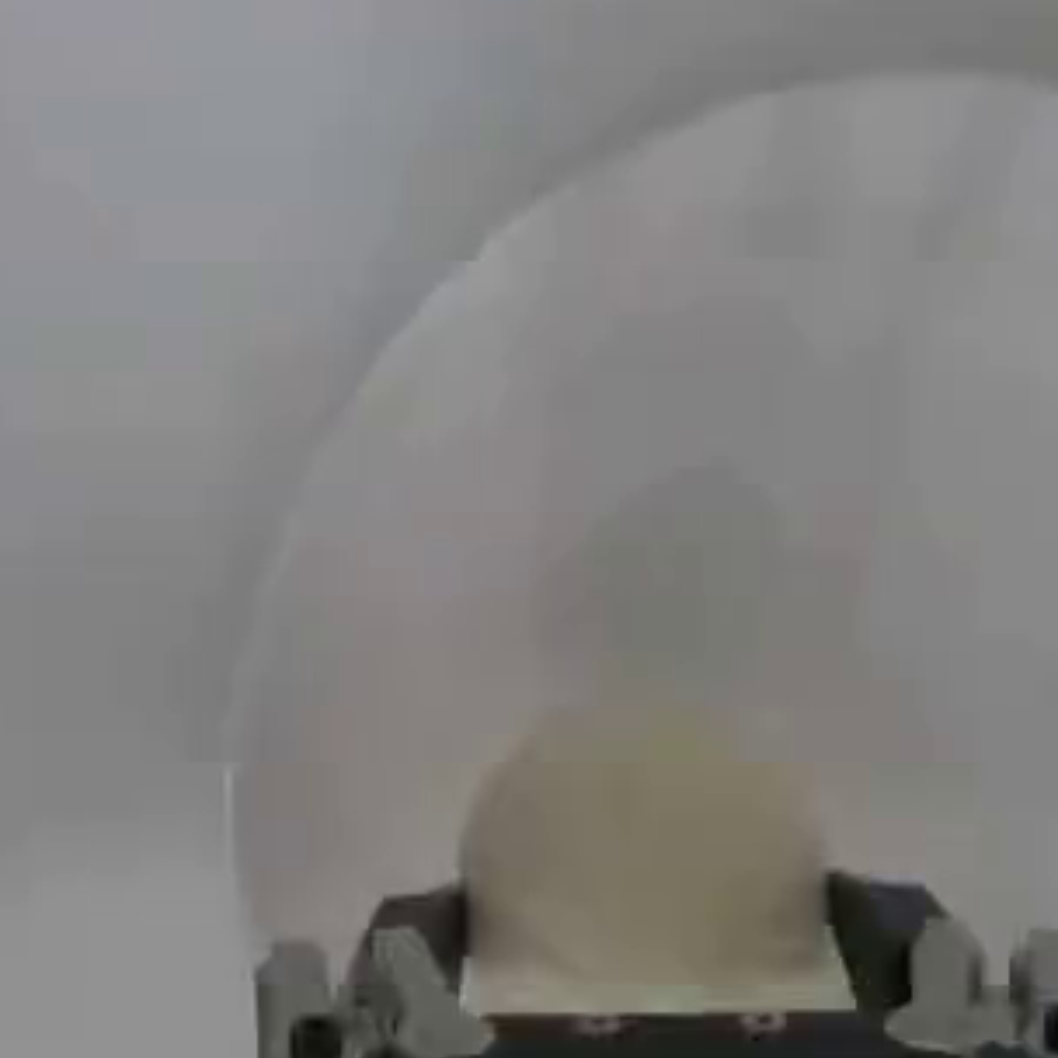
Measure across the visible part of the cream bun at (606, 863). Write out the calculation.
Physical span ≈ 6.3 cm
Edges: (461, 863), (823, 863)
Apparent span = 823 - 461 = 362 px
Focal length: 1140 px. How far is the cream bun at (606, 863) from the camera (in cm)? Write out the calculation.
Distance = focal length × physical span / apparent span = 1140 × 6.3 / 362 = 19.8 cm
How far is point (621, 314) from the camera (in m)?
0.240
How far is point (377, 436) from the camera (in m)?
0.229
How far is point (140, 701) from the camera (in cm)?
25.2
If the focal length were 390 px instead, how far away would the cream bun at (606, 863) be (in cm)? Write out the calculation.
Distance = focal length × physical span / apparent span = 390 × 6.3 / 362 = 6.8 cm
